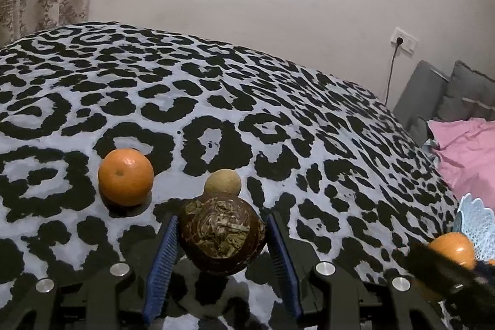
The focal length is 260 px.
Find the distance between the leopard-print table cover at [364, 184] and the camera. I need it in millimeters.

about 264mm

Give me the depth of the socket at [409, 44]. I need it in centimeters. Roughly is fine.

about 104cm

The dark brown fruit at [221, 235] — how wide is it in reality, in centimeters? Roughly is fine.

about 4cm

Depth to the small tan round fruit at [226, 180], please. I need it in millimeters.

about 190mm

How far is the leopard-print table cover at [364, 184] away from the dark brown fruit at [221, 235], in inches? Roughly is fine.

about 9in

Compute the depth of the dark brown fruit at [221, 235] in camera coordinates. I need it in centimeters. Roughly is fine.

about 11cm

